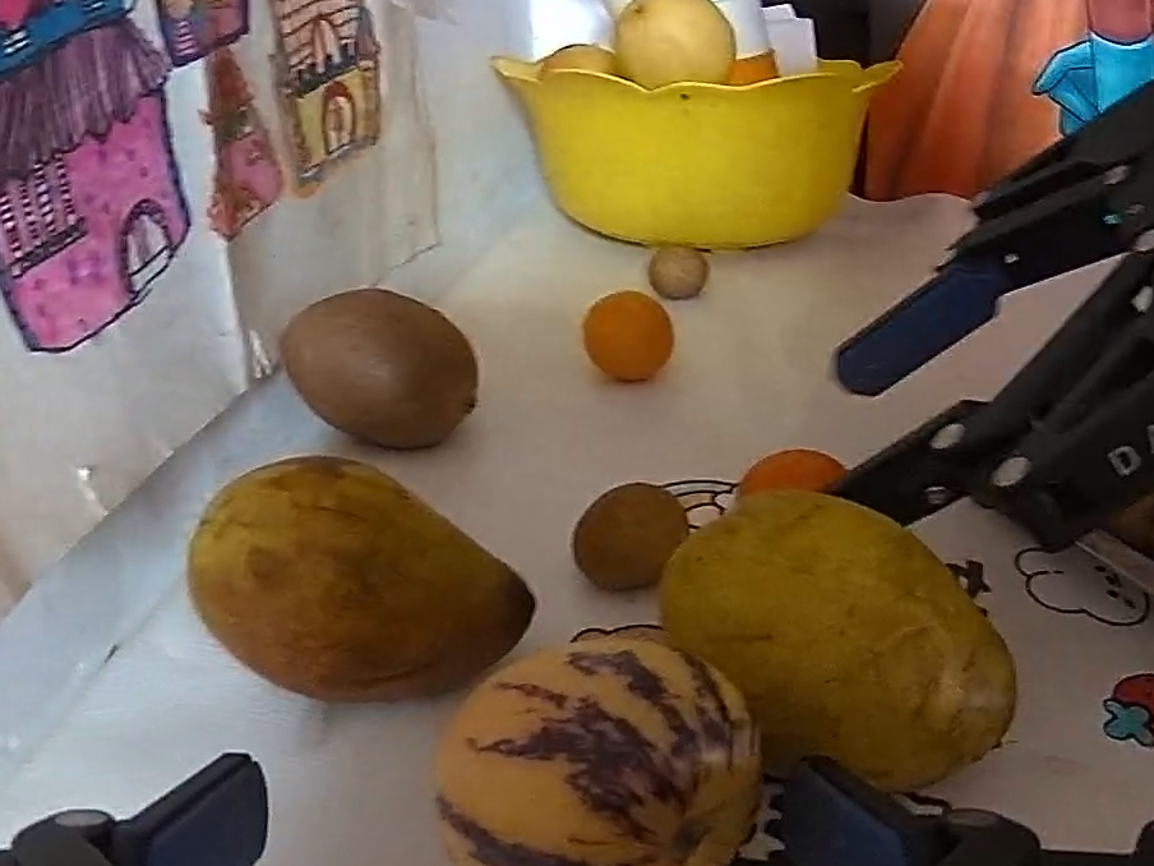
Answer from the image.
Measured from the camera, the closer of the kiwi at x=382, y=364 and the yellow bowl at x=707, y=167 is the kiwi.
The kiwi at x=382, y=364 measures 6.6 cm across.
Seen from the camera, the striped yellow-and-purple melon at x=601, y=773 lies at a depth of 13.0 cm.
The estimated distance from the kiwi at x=382, y=364 to the striped yellow-and-purple melon at x=601, y=773 is 19.0 cm.
